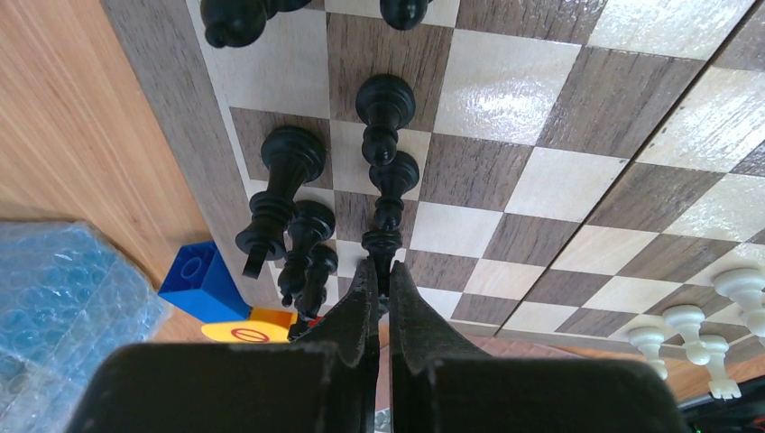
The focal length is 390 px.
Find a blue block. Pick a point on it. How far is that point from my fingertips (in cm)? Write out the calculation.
Where the fingertips would meet: pixel (385, 266), depth ≈ 14.9 cm
Blue block: pixel (198, 288), depth ≈ 19.9 cm
Ahead = object depth - fingertip depth = 19.9 - 14.9 = 5.0 cm
Right of the fingertips ≈ -9.7 cm
Down from the fingertips ≈ 1.7 cm
Distance = √(ahead² + right² + down²) = √(5.0² + (-9.7)² + 1.7²) = 11.0 cm
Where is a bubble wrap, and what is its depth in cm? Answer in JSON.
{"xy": [80, 304], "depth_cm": 21.0}
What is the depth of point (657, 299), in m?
0.173
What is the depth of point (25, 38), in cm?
12.9
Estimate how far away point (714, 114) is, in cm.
9.8
